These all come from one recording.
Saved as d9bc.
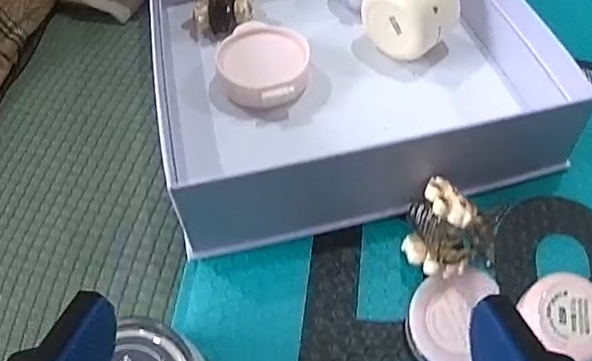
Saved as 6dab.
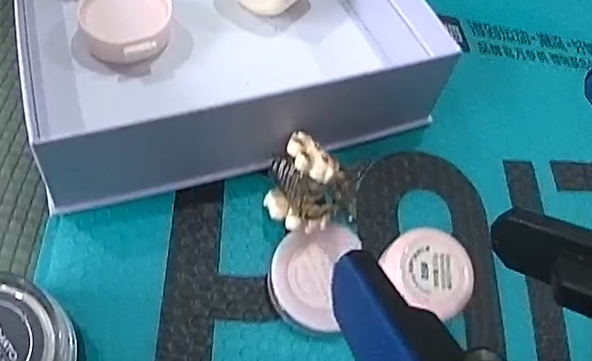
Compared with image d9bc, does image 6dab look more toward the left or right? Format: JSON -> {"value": "right"}
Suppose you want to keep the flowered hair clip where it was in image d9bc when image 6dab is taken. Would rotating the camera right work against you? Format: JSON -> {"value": "yes"}
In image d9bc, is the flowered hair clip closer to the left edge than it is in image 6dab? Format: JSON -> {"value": "no"}
